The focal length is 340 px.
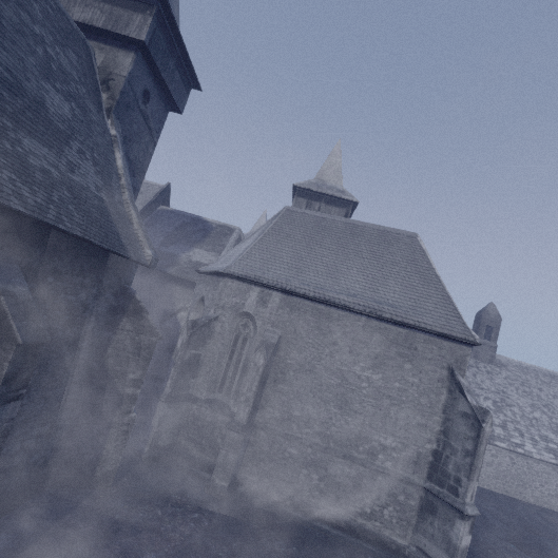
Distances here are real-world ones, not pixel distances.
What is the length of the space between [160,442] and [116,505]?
3.19 metres

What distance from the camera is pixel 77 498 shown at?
31.3 ft

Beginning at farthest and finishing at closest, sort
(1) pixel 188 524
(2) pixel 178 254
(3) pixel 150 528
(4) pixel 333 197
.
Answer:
(4) pixel 333 197
(2) pixel 178 254
(1) pixel 188 524
(3) pixel 150 528

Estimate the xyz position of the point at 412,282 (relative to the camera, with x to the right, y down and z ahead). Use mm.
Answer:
(5602, 148, 13920)

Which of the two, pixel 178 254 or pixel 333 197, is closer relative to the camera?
pixel 178 254

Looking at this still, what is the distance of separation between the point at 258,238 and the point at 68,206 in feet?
30.8

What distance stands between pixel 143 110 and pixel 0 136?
7673 millimetres

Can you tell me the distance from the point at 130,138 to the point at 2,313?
351 inches

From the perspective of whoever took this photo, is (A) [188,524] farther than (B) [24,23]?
Yes

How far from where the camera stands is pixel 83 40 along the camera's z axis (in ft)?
36.5

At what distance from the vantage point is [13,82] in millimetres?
7150

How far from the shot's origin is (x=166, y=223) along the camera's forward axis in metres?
22.9

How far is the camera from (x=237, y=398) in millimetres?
13359

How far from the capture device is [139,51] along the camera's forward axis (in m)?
11.8

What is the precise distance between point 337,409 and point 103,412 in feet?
25.6

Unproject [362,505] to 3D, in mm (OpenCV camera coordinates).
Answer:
(2919, 7922, 11504)

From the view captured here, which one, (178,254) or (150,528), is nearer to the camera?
(150,528)

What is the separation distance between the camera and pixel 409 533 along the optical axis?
1105 centimetres

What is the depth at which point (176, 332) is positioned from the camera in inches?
633

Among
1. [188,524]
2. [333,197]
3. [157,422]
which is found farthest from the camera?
[333,197]

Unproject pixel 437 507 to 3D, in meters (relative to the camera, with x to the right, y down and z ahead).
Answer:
(5.15, 7.44, 10.64)

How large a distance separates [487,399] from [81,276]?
27050 mm

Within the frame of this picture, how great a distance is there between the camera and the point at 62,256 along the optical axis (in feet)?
25.5
